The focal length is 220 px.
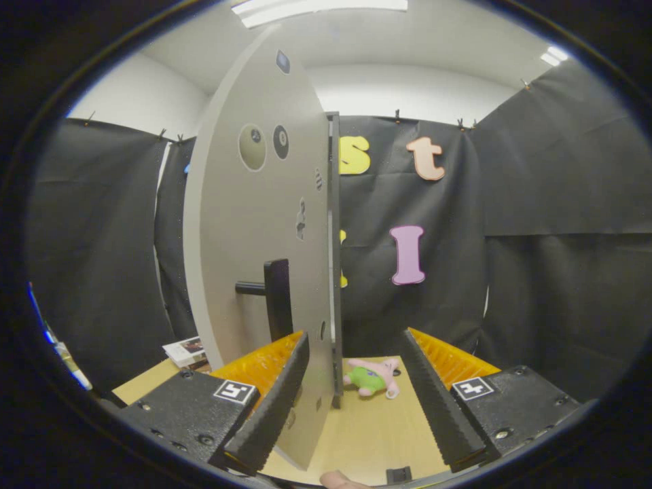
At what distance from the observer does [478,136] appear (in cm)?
77.9

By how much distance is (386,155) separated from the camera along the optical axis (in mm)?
931

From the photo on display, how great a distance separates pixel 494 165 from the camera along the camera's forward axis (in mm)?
719

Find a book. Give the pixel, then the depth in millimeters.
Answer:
(186, 352), 631 millimeters

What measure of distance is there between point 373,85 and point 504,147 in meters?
0.931

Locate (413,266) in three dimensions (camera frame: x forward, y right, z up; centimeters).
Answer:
(90.6, 38.5, -11.2)

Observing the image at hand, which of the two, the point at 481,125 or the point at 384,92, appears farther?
the point at 384,92

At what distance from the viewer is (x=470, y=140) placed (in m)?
0.839

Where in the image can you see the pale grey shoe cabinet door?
(252, 224)

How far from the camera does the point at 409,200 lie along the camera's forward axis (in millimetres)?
914

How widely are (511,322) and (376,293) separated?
0.672m

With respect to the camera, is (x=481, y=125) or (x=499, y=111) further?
(x=481, y=125)

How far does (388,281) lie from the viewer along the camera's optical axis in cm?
92.3

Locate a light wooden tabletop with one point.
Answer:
(367, 441)

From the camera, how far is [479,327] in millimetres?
818

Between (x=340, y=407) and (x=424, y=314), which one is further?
(x=424, y=314)

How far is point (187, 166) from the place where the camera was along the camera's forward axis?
1.020 meters

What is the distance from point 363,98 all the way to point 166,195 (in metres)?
1.347

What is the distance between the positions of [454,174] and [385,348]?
1027mm

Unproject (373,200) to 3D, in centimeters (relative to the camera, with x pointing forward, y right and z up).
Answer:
(93.6, 20.9, 22.7)
